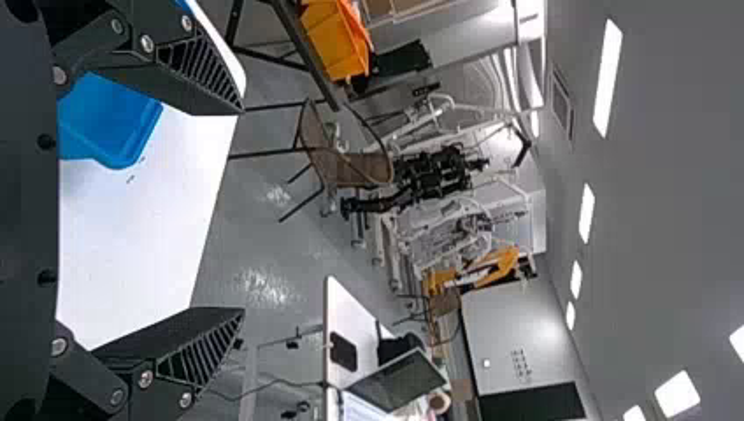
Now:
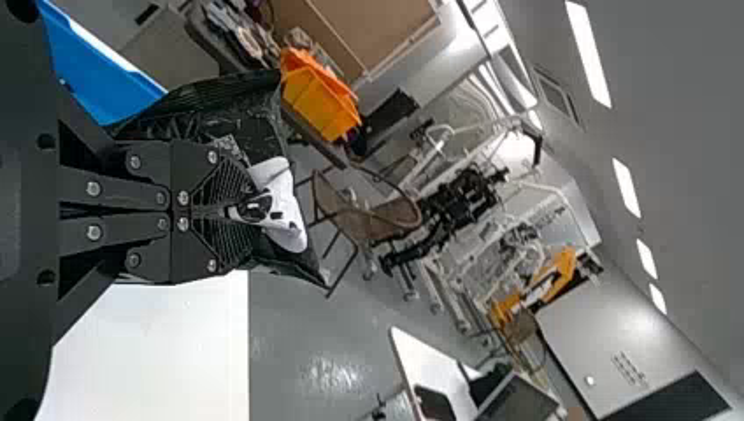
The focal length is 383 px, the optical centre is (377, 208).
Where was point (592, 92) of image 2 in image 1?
[594, 116]
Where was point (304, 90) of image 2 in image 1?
[324, 20]
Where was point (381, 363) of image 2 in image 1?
[310, 296]
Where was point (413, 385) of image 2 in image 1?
[330, 331]
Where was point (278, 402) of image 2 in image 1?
[205, 302]
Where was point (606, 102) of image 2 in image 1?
[602, 131]
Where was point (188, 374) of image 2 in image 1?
[141, 279]
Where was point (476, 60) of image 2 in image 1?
[504, 41]
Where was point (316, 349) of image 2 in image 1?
[254, 265]
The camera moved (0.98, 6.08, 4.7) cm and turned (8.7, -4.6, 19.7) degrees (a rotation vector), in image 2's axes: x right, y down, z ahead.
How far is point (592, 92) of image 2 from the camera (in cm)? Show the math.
In image 1: (594, 116)
Lens distortion: small
Corrected for the turn = (594, 116) rotated by (-8.7, 4.6, -19.7) degrees = (591, 99)
Disparity in y = 99 - 92 = 7 px, too small to triangulate
Depth: about 394.8 cm
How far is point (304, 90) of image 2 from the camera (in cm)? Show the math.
In image 1: (324, 20)
Lens distortion: small
Corrected for the turn = (324, 20) rotated by (-8.7, 4.6, -19.7) degrees = (310, 110)
Disparity in y = 110 - 90 = 20 px
Pixels from centre = 110 - 208 = -98 px
Depth = (focal length * move down - pixels from centre * move ahead) / disparity = (383 * 6.08 - (-98) * 4.7) / 20 = (2328.64 - (-460.6)) / 20 = 2789.24 / 20 = 139.5 cm
